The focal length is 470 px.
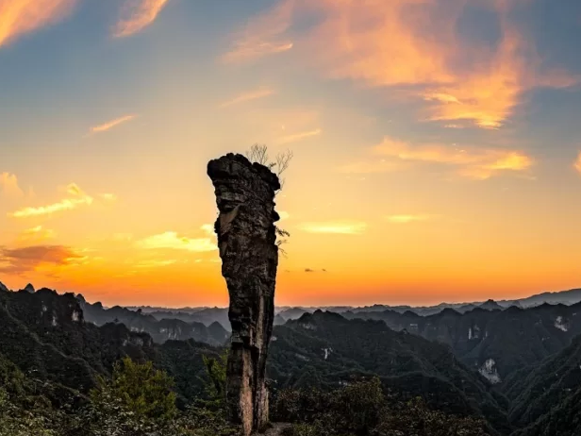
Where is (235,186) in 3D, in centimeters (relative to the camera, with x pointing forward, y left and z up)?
(2669, 325, 176)

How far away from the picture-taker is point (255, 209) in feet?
90.3

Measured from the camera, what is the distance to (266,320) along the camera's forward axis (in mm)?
28096

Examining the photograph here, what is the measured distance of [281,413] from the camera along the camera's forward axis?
31940 millimetres

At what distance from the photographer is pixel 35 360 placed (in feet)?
216

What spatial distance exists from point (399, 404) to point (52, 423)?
25464 mm

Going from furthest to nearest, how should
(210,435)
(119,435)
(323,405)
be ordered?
(323,405)
(210,435)
(119,435)

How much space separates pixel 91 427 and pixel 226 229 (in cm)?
1652

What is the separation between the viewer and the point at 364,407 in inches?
1102

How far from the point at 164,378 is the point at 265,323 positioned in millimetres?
24881

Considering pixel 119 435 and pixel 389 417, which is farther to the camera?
pixel 389 417

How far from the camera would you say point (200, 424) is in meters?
20.0

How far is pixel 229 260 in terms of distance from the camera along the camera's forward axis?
1044 inches

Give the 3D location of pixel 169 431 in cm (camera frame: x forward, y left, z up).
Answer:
(1146, 308, -540)

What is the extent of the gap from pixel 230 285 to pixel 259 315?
2.42 meters

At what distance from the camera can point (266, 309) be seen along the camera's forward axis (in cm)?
2811

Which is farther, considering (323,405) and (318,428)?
(323,405)

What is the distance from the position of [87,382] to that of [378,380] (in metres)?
50.0

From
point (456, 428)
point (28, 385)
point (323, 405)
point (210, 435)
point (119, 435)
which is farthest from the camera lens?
point (28, 385)

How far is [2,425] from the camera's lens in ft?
29.3

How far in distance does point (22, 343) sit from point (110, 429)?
75538 mm

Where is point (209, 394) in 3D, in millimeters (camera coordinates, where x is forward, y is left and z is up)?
(42738, 7601, -16360)

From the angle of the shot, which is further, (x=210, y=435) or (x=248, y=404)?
(x=248, y=404)
